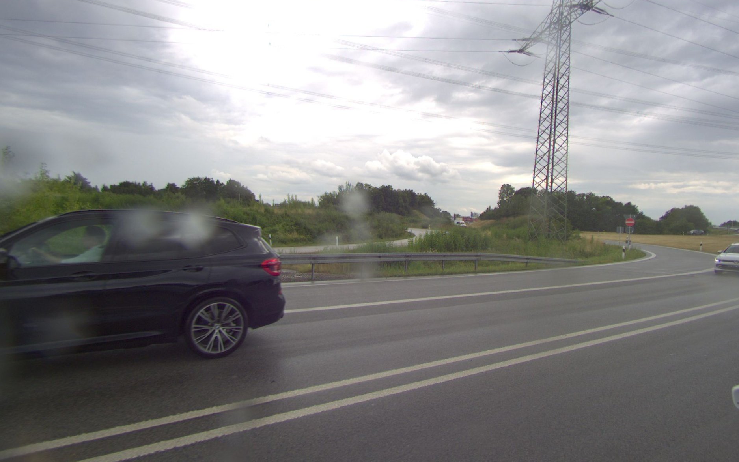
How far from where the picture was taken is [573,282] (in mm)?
12247

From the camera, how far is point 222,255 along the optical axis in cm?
507

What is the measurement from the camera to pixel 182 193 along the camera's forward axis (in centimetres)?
3898

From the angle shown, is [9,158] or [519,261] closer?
[9,158]

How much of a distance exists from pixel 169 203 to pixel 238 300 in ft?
117

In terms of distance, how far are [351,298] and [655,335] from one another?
184 inches

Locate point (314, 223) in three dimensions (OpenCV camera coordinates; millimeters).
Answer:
(-6439, -909, 46067)

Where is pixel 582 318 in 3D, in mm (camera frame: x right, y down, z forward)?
(3914, 1551, 7075)

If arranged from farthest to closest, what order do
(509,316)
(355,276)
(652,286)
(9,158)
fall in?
(9,158) > (652,286) > (509,316) > (355,276)

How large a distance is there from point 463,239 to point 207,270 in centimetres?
2517

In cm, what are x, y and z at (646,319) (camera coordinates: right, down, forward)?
(526, 161, 729)

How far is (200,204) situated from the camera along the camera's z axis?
38.7m

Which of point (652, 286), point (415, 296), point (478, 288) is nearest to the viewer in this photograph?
point (415, 296)

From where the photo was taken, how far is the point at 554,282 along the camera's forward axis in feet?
40.2

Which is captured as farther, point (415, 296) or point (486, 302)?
point (415, 296)

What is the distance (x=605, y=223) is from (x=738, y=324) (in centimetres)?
3539

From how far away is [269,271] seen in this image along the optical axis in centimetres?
498

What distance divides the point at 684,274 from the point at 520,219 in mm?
49922

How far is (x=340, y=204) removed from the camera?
64607 millimetres

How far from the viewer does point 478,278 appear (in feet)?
42.7

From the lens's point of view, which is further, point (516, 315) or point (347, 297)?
point (516, 315)

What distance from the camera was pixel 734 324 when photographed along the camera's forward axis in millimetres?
6819

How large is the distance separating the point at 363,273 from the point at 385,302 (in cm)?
257
